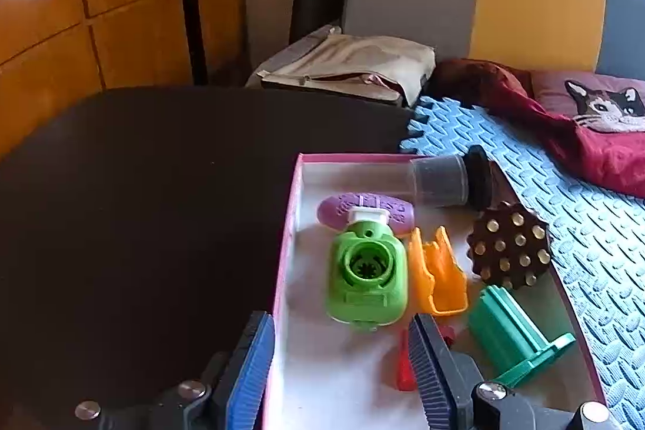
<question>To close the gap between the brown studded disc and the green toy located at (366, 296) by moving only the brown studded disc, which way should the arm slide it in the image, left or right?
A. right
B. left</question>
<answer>B.</answer>
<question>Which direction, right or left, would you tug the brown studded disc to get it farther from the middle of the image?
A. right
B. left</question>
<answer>A.</answer>
